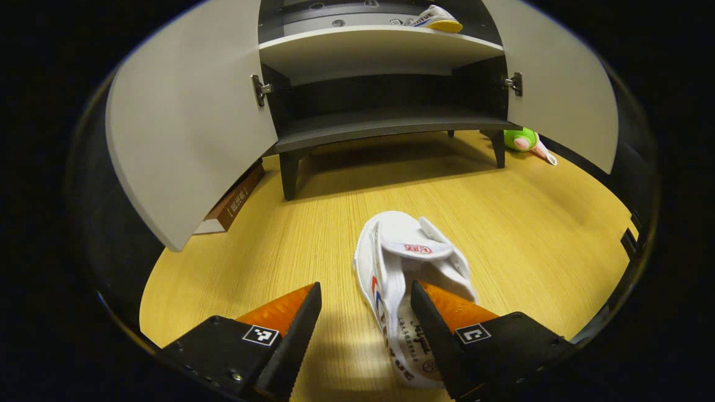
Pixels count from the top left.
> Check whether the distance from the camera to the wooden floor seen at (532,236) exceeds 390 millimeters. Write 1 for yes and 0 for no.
0
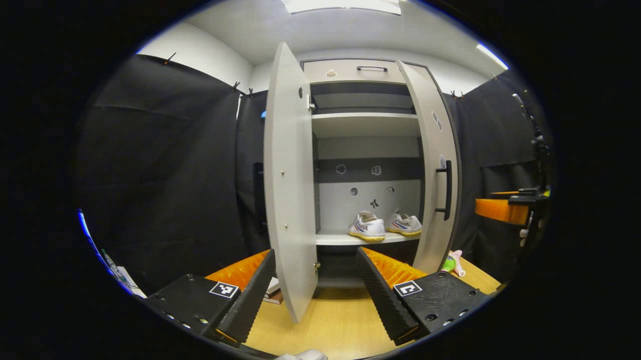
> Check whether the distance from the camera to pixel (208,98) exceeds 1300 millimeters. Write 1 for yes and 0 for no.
0
